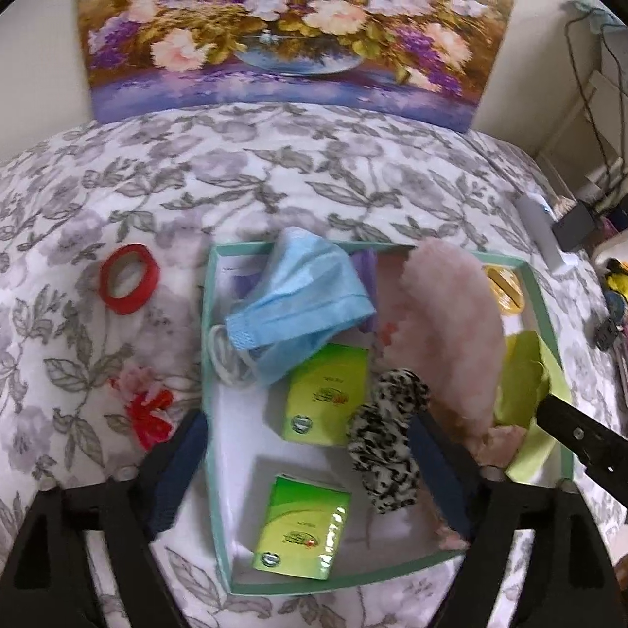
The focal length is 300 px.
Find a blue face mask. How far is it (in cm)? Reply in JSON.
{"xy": [308, 295], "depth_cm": 16.2}
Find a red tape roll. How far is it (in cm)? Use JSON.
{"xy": [128, 304], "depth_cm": 19.8}
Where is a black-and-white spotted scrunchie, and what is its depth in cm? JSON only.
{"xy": [379, 450], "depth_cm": 13.5}
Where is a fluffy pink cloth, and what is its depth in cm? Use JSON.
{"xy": [449, 336], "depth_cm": 15.7}
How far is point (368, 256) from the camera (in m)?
0.209
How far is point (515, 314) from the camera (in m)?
0.230
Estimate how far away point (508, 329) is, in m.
0.239
